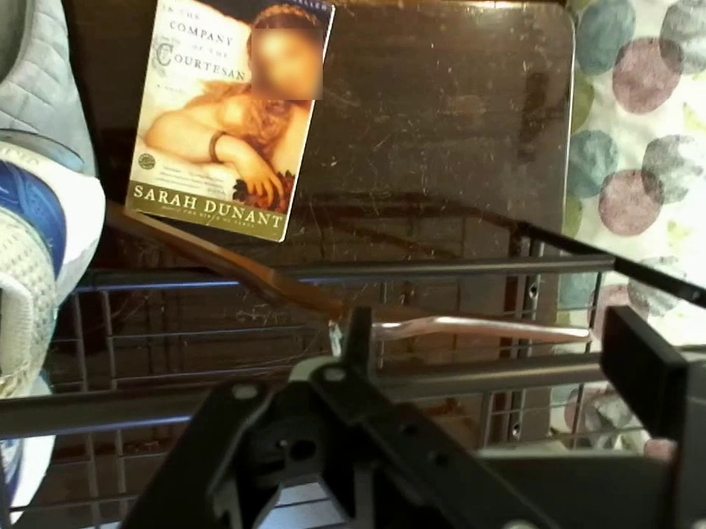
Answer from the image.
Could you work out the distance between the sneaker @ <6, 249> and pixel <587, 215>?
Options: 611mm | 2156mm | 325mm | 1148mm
1148mm
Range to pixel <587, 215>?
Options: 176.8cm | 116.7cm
116.7cm
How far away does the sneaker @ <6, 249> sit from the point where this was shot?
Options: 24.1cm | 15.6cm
24.1cm
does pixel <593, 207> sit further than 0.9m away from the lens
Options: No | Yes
Yes
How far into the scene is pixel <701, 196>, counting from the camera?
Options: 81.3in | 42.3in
42.3in
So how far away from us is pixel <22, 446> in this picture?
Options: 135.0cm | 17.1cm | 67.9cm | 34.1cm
34.1cm
